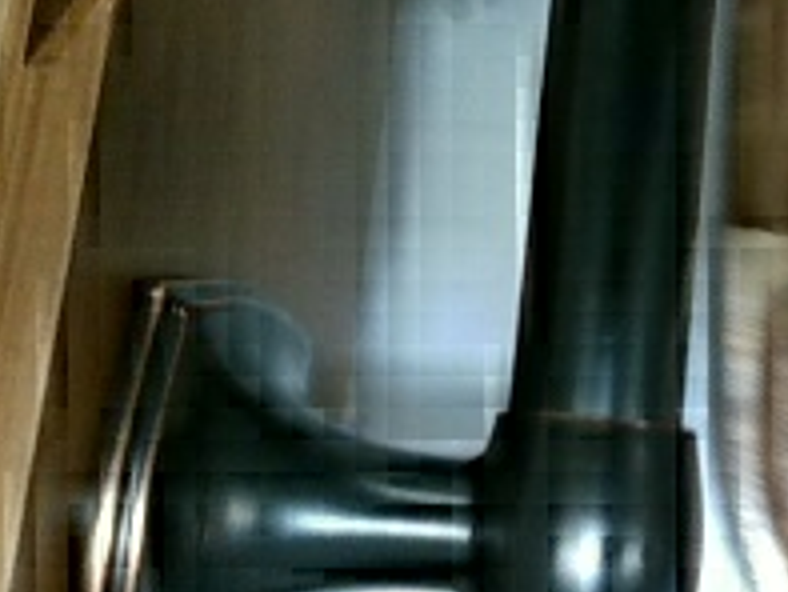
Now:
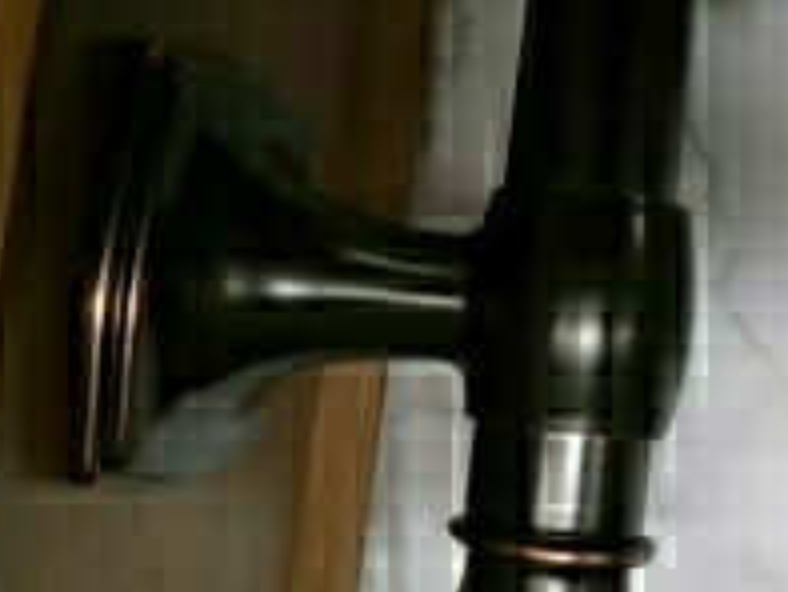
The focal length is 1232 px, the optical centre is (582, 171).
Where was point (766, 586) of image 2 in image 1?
out of view
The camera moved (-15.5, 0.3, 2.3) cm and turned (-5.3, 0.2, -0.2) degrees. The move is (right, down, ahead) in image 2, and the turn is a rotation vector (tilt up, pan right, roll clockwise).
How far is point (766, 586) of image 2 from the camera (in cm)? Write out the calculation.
Same point in image 1: out of view, so can't triangulate
Depth by eye ≈ 20.1 cm
